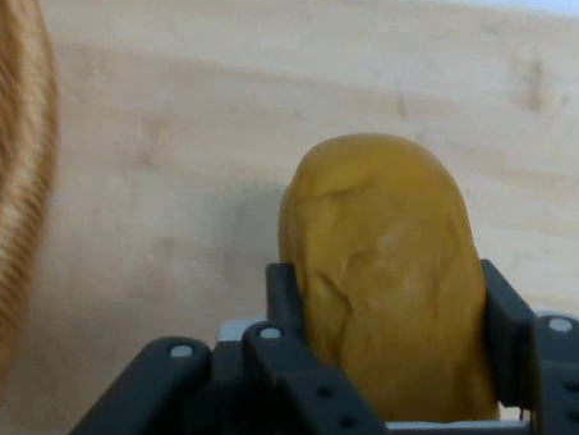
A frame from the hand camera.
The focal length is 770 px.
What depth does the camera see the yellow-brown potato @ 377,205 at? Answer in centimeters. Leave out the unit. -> 17.6
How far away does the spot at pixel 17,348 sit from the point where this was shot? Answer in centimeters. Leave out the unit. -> 25.7
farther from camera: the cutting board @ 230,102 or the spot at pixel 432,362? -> cutting board @ 230,102
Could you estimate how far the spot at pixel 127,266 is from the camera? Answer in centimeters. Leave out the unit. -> 26.8
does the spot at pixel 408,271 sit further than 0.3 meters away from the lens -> no
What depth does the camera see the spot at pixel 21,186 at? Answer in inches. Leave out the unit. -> 7.8
